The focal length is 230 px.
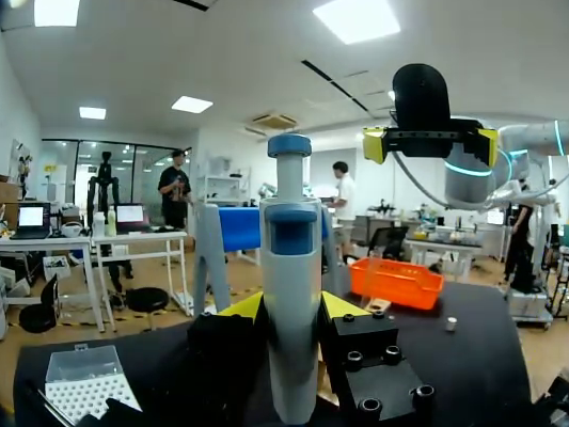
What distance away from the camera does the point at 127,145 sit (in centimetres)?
450.1

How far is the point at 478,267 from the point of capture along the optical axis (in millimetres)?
2824

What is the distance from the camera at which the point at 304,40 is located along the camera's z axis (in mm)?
1790

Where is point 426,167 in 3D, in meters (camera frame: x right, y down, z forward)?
(3.230, -1.051, 4.369)

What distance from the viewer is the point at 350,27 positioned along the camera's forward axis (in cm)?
142.6

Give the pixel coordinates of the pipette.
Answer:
(293,284)

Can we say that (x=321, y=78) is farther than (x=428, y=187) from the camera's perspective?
No

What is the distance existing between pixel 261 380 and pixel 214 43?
104.62 inches

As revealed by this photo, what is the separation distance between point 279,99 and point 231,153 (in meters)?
2.222

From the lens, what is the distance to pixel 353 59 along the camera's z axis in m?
2.028

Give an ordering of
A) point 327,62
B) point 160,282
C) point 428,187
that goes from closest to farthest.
point 327,62 < point 160,282 < point 428,187

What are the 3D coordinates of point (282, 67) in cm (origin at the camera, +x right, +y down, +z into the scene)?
(-3.7, -178.0, 236.2)

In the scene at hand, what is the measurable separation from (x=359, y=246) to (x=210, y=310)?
9.430 feet

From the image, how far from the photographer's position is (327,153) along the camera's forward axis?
6.101 m

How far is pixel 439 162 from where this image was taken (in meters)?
4.150

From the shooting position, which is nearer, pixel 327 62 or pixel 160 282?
pixel 327 62

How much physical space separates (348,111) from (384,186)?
2280 mm

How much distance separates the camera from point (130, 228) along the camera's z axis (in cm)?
158.9
